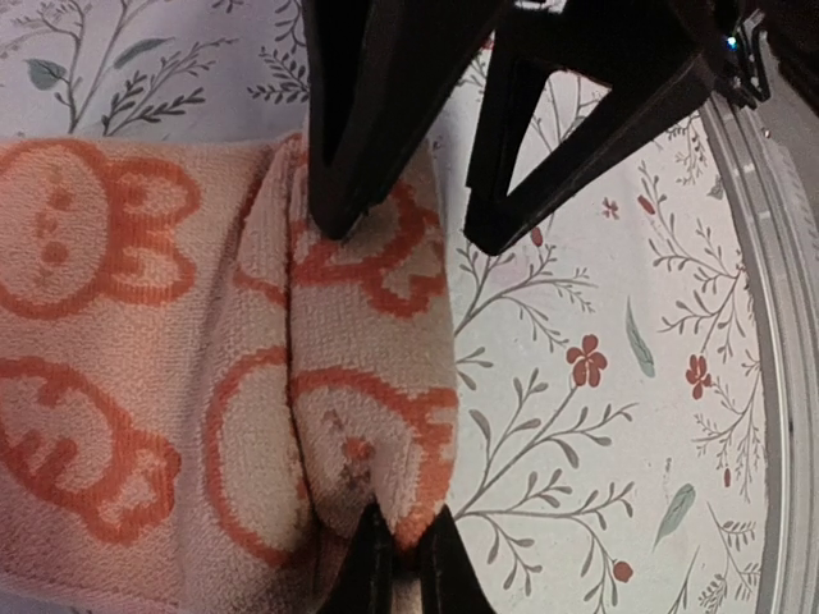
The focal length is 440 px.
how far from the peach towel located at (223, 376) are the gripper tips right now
About 0.054 meters.
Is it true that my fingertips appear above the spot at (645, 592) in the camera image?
Yes.
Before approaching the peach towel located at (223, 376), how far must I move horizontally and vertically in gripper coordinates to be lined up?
Left by 0.040 meters, then up by 0.034 meters.
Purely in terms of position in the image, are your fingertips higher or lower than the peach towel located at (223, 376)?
Lower.
